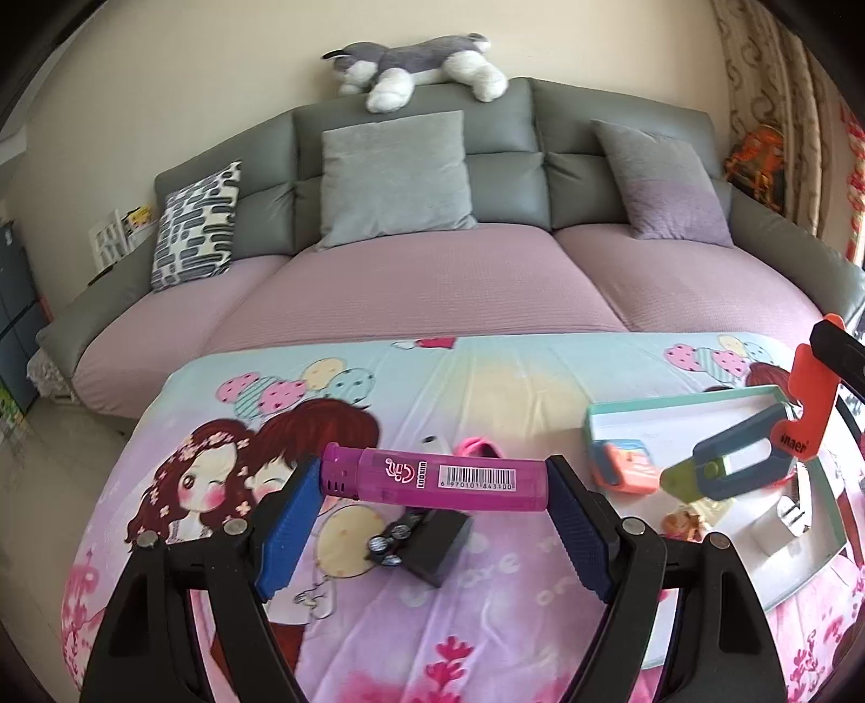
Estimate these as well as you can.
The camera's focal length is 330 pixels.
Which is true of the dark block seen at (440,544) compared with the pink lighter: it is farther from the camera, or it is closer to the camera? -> farther
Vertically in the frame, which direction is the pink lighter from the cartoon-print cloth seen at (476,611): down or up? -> up
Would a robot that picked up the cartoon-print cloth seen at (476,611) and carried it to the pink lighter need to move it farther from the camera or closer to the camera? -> closer
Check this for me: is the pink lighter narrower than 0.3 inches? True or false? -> False.
